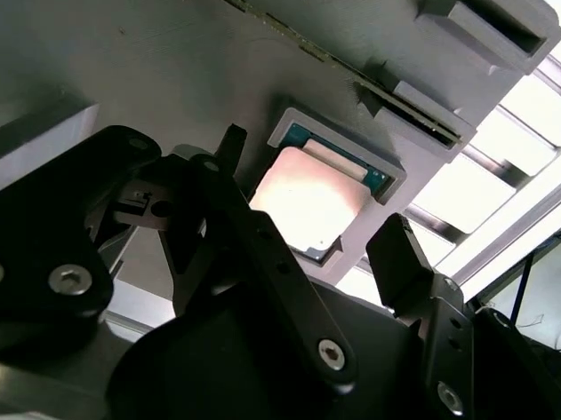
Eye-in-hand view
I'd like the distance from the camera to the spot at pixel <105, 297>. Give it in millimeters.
61mm
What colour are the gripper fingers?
Black
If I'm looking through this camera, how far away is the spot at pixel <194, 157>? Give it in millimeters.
112mm
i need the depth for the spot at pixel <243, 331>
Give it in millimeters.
69mm
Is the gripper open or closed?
The gripper is open, with its fingers spread apart.
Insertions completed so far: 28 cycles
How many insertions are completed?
28 insertion cycles have been completed so far.
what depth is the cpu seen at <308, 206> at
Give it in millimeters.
150mm
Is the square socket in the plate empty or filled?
The square socket is filled, with a chip-like piece sitting in it.
